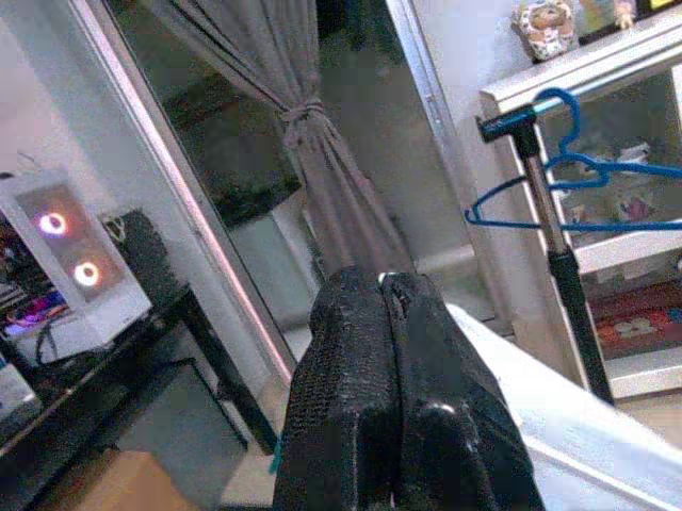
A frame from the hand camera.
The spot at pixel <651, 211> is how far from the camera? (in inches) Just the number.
35.9
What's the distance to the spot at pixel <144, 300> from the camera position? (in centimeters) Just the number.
111.9
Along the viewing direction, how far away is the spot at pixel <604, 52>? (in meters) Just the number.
0.775
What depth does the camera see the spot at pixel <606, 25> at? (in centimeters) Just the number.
95.3
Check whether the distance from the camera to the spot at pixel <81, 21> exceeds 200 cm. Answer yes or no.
No
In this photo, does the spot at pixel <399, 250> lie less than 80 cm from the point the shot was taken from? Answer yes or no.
No
